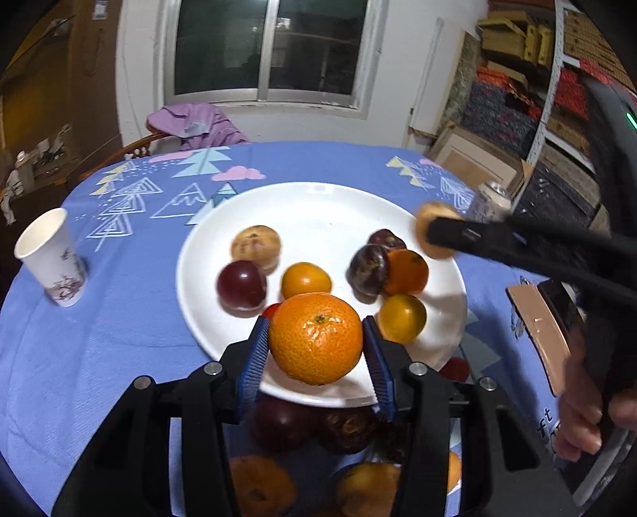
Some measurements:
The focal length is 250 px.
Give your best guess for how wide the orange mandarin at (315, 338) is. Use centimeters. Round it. 4
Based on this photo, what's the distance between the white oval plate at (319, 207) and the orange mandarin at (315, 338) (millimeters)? 221
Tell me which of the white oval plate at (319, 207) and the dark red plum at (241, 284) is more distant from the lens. white oval plate
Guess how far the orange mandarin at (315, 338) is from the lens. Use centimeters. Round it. 10
